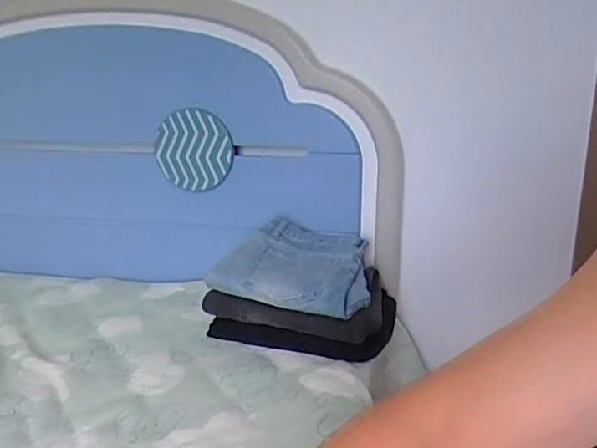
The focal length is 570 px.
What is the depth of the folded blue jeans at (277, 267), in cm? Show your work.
Endpoints: (214, 264), (369, 304)
Physical size ≈ 31.0 cm
Apparent size = sqrt((369 - 214)^2 + (304 - 264)^2) = 160 px
Depth = focal length * physical size / apparent size = 570 * 31.0 / 160 = 110.4 cm
